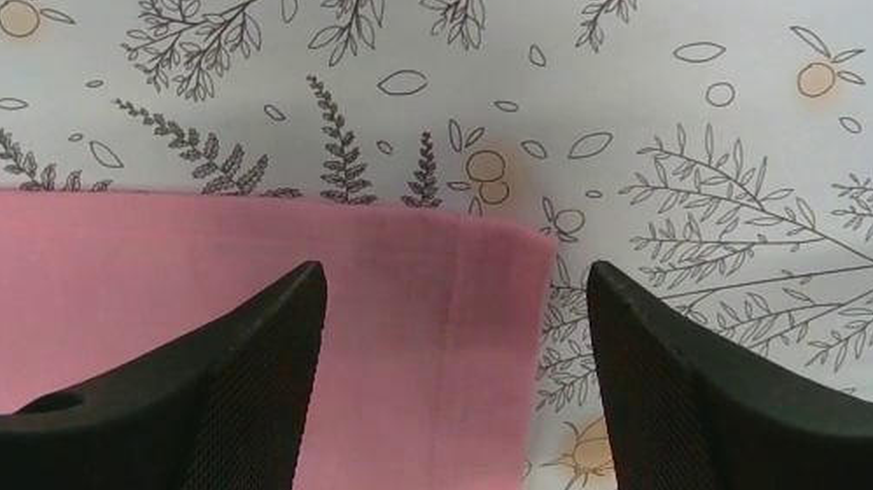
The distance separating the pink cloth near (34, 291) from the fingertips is 0.102 meters.
